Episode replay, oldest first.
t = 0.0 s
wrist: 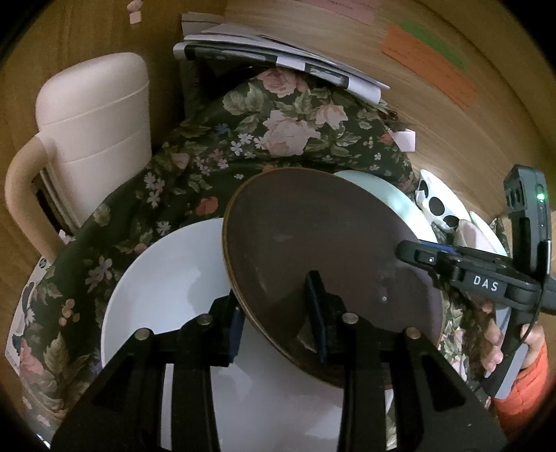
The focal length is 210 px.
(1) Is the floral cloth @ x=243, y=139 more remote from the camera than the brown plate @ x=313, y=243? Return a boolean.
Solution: True
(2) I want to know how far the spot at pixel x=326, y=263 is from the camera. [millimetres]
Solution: About 155 millimetres
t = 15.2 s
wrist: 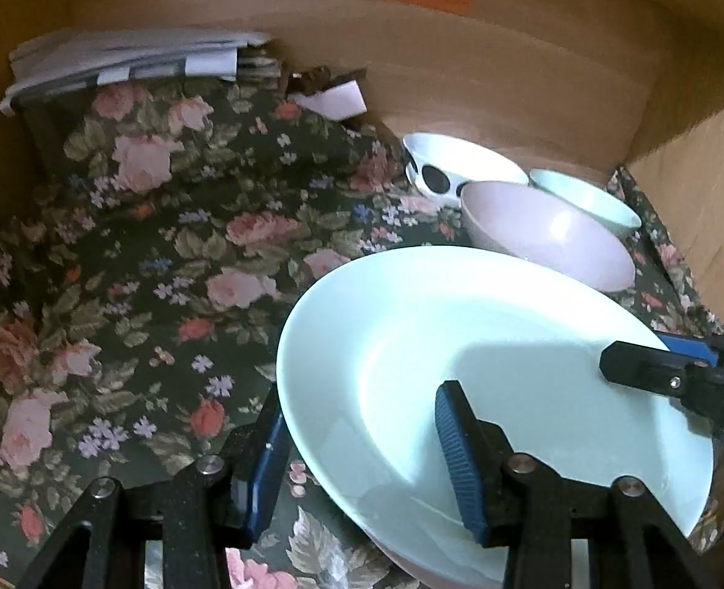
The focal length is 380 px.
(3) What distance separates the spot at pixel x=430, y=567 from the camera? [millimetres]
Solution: About 69 millimetres
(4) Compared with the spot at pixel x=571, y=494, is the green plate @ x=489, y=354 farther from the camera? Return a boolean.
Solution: True
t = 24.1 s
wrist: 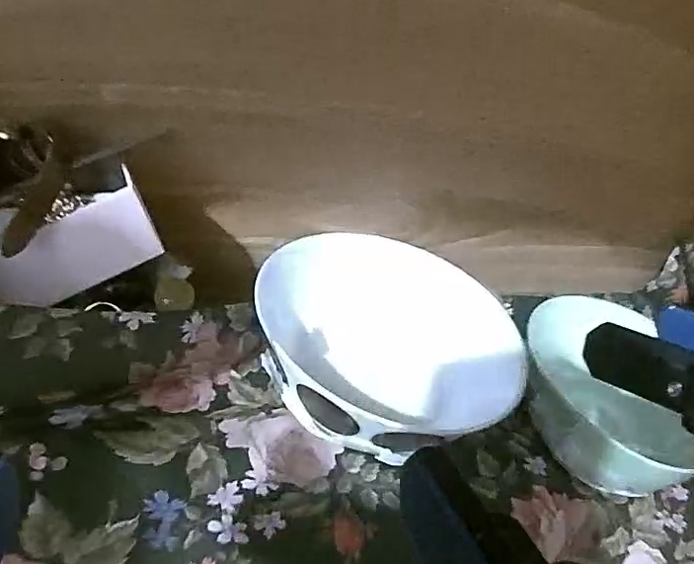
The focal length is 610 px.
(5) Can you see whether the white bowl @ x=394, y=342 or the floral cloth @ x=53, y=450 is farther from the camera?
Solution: The white bowl
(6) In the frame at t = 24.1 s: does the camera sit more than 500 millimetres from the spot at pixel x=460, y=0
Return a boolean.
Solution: False
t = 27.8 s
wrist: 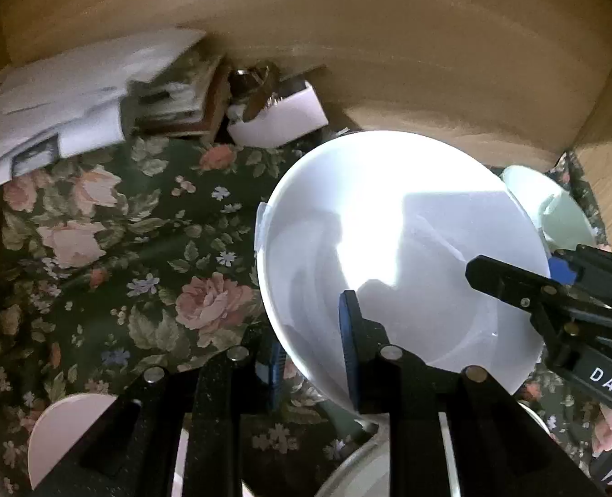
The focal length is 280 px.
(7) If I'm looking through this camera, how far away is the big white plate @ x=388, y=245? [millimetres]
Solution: About 153 millimetres
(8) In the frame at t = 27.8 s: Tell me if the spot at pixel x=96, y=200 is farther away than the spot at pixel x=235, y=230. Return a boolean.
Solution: False
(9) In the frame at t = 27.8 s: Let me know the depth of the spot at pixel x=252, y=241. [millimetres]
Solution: About 225 millimetres
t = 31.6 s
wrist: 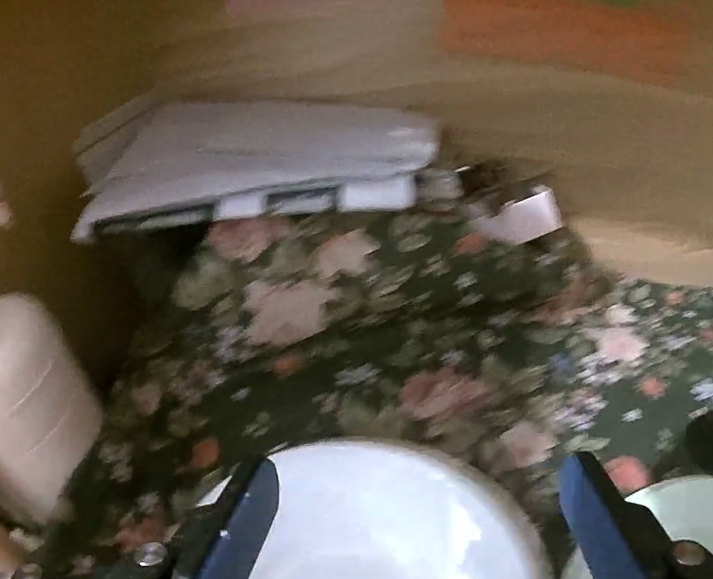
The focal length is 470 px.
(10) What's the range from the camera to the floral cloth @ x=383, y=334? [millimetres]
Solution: About 347 millimetres
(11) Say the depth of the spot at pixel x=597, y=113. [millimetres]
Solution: About 341 millimetres
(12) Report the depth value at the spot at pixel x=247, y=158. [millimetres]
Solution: About 279 millimetres
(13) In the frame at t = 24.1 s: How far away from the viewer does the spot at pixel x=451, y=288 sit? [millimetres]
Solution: About 352 millimetres
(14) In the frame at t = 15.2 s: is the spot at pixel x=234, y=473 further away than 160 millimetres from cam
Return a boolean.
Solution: False
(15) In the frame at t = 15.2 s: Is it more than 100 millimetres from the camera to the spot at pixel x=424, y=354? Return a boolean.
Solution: True
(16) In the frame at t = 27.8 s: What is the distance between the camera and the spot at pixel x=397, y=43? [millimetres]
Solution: About 195 millimetres
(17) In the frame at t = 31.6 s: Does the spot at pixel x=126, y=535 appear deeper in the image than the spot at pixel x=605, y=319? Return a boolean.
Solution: False
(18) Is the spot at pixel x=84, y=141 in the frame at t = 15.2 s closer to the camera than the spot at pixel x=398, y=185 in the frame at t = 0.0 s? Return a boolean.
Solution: True
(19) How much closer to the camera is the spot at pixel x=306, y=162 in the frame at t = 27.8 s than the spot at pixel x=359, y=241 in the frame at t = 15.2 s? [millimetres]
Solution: 188 millimetres
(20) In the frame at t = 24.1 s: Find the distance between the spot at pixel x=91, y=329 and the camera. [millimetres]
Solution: About 211 millimetres
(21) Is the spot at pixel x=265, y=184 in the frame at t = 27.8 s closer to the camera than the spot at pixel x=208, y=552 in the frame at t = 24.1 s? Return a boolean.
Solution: True
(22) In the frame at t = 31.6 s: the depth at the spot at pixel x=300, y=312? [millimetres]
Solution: About 302 millimetres
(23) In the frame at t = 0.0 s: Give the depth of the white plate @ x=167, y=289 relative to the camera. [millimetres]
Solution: About 121 millimetres
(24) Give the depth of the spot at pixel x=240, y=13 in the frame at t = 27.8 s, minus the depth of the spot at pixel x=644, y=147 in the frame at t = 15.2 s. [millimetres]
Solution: -246 millimetres
